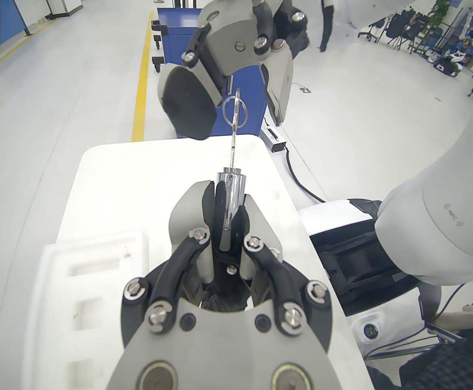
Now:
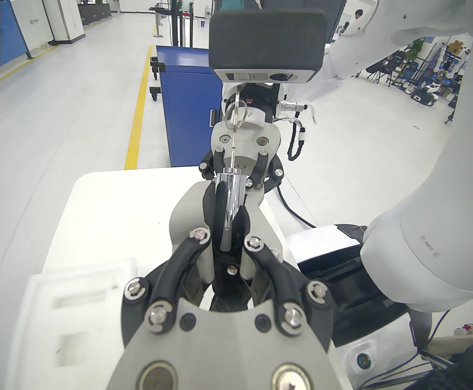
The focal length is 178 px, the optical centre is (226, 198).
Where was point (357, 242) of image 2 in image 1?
[370, 217]
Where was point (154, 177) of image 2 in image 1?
[161, 149]
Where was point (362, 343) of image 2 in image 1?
[370, 314]
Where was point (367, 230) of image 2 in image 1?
[382, 204]
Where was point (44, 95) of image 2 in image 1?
[45, 71]
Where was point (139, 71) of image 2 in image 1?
[141, 40]
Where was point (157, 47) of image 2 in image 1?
[158, 10]
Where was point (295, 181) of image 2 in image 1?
[305, 154]
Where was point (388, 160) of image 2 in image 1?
[407, 133]
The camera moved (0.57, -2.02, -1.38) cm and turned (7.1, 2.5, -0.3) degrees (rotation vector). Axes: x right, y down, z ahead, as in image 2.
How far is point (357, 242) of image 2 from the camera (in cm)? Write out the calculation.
In image 1: (370, 217)
Lens distortion: too large to triangulate
Estimated depth: about 81.2 cm
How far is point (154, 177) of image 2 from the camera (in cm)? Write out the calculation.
In image 1: (161, 149)
Lens distortion: small
Without the rotation = (161, 149) rotated by (-7.1, -2.5, 0.3) degrees = (154, 171)
Disparity in y = 171 - 177 = -6 px, too small to triangulate
Estimated depth: about 59.2 cm
